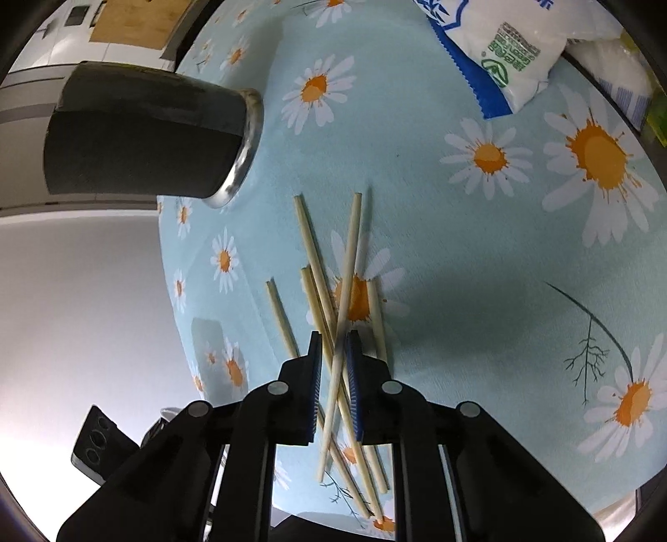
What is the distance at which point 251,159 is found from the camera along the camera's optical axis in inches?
6.93

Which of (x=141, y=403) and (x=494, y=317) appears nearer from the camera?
(x=494, y=317)

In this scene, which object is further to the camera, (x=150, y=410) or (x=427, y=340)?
(x=150, y=410)

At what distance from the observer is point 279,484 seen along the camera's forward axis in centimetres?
19.7

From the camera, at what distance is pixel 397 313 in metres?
0.11

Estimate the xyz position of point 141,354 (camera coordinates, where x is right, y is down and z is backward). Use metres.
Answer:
(-0.989, 0.409, -1.024)

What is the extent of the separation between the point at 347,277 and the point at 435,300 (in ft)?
0.15

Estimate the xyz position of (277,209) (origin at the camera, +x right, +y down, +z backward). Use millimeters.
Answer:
(-35, -43, -159)

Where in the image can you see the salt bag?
(500, 54)

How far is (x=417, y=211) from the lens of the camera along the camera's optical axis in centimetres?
10.2

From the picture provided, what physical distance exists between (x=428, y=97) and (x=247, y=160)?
13.9 centimetres

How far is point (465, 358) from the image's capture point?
3.64 inches

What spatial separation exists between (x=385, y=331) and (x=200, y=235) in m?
0.22

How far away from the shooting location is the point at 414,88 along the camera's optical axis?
94 mm

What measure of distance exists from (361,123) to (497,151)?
70mm

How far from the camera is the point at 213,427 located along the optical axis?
0.07 m

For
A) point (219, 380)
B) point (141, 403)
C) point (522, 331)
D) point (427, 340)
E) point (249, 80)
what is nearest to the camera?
point (522, 331)

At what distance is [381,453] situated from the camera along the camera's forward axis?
0.12m

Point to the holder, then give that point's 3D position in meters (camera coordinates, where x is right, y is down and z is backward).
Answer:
(142,133), at (-0.120, -0.091, -0.111)
